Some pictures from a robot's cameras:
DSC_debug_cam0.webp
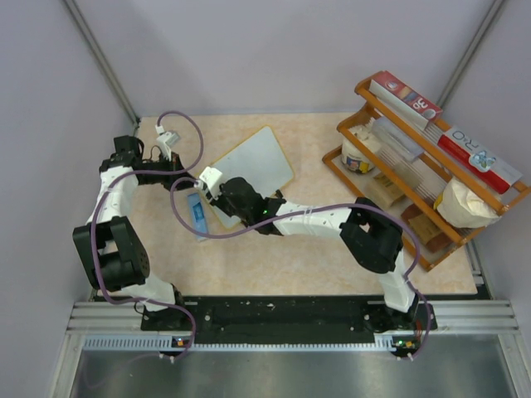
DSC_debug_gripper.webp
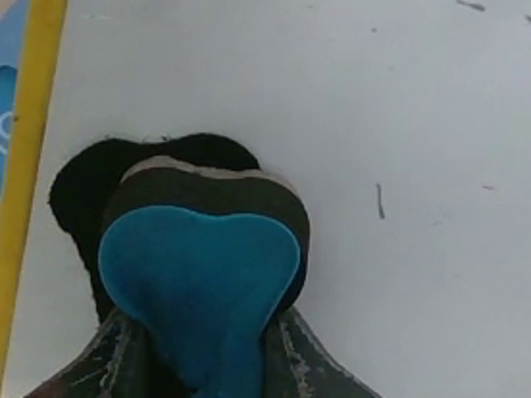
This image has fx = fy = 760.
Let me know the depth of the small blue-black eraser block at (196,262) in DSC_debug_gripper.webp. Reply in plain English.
Close to 121 millimetres.
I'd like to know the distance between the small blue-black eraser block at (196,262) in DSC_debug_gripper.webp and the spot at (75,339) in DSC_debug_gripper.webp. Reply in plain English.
I'd say 57 millimetres.
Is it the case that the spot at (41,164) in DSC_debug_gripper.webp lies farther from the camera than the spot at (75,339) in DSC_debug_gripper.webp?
No.
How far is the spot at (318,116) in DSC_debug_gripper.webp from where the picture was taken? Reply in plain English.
Estimated at 136 millimetres.
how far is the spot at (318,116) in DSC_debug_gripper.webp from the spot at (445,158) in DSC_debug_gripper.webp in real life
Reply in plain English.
That's roughly 26 millimetres.
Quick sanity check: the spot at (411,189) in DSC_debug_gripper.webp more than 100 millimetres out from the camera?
Yes.
